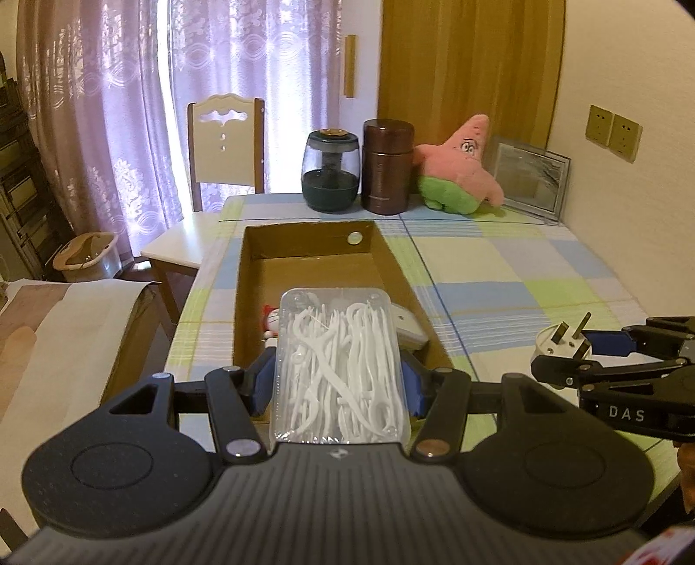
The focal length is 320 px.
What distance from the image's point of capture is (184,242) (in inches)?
46.36

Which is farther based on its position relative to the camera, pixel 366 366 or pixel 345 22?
pixel 345 22

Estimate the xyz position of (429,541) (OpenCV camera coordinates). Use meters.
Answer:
(0.014, 0.041, 0.036)

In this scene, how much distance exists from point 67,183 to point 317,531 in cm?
211.8

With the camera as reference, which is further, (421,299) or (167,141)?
(167,141)

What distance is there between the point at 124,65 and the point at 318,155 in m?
1.325

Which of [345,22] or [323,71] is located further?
[323,71]

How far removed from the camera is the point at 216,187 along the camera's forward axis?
55.72 inches

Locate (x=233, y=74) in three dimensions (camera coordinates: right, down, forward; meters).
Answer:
(-0.473, -0.911, 1.202)

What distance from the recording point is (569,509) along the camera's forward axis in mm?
34

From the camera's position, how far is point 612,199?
1.707ft

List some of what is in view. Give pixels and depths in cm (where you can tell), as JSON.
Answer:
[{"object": "dark glass jar", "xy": [332, 172]}, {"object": "brown canister", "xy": [388, 167], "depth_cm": 63.0}, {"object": "pink star plush", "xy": [461, 172], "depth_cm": 62.4}, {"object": "open cardboard box", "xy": [304, 244], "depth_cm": 53.0}, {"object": "plug", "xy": [560, 346], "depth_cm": 18.6}, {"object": "chair", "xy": [226, 148], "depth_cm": 120.6}]

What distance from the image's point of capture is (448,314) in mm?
451

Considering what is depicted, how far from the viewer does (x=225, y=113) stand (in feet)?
3.724

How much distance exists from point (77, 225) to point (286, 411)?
215.2 cm

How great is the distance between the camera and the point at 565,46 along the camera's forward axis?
0.524 m

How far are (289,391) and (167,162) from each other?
1.640 m

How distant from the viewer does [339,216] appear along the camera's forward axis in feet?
2.196
